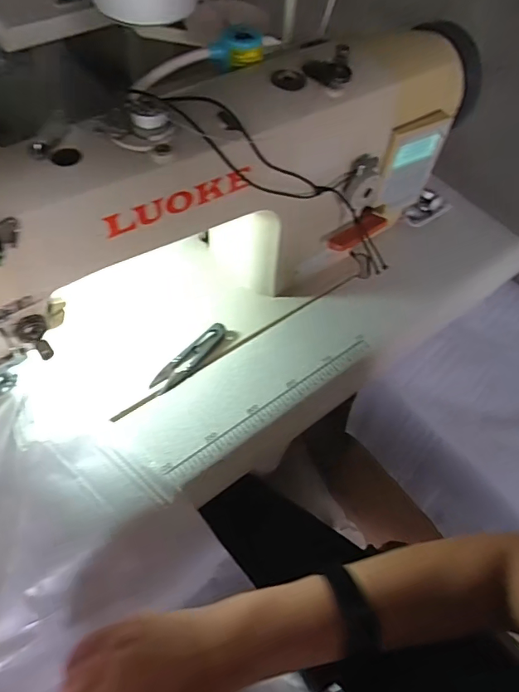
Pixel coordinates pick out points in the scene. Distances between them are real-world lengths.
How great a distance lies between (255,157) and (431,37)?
29.5 cm

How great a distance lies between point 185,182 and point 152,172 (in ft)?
0.093

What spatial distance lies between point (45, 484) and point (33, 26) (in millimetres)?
919

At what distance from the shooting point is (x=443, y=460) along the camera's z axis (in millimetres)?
738

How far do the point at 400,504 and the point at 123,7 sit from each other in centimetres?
108.0

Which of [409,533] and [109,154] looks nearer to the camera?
[109,154]

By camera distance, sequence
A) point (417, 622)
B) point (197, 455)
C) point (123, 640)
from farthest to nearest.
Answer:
point (197, 455) → point (417, 622) → point (123, 640)

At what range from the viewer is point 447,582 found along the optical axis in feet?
1.156

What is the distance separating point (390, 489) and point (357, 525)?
0.168 metres

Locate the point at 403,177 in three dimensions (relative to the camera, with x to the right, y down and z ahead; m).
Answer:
(0.164, -0.193, 0.542)

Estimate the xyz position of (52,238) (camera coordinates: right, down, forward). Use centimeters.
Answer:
(-14.5, -7.5, 33.3)

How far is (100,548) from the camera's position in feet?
1.326

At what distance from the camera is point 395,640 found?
0.353m

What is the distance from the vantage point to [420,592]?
0.354 metres

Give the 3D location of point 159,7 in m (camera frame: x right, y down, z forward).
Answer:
(-0.149, -0.507, 0.710)

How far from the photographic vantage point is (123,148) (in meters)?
0.338

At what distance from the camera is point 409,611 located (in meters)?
0.354

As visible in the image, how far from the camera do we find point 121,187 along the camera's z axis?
33.6 cm

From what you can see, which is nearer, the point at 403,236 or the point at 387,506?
the point at 403,236

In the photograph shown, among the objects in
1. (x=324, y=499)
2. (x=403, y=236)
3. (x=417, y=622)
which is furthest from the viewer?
(x=324, y=499)

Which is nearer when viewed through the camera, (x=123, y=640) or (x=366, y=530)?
(x=123, y=640)

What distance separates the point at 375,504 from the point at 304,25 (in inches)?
38.67

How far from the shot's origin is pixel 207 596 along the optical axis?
48.4cm
